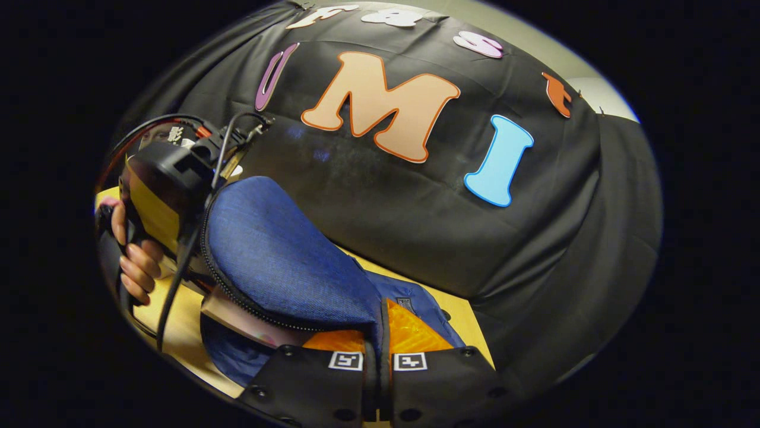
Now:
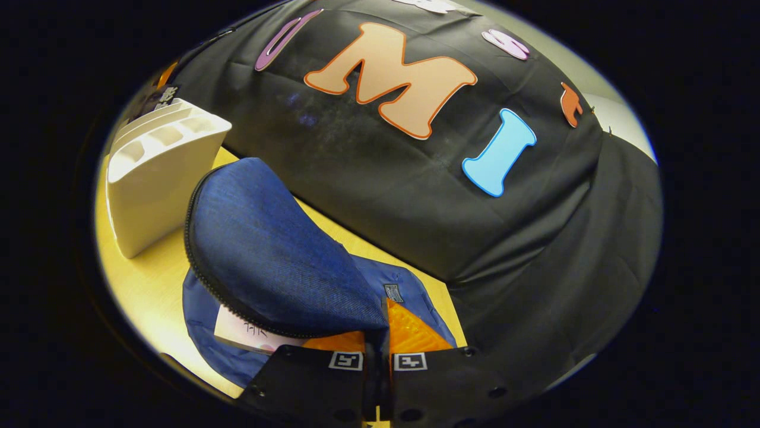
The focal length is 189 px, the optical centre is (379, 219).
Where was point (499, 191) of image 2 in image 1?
[506, 201]
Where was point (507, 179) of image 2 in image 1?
[512, 187]
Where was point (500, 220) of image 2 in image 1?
[514, 230]
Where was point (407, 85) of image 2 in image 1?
[395, 111]
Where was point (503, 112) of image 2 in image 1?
[494, 118]
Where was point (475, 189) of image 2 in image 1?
[482, 203]
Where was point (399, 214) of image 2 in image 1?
[412, 237]
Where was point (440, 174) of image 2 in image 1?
[445, 194]
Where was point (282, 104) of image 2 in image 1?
[287, 143]
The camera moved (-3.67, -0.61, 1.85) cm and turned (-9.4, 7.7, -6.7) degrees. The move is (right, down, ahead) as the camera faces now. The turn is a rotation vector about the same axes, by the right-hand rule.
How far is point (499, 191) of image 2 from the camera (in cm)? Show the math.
Same point in image 1: (506, 201)
Lens distortion: too large to triangulate
Depth by eye ≈ 47.1 cm
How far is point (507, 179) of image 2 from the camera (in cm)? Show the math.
Same point in image 1: (512, 187)
Lens distortion: too large to triangulate
Depth by eye ≈ 45.4 cm
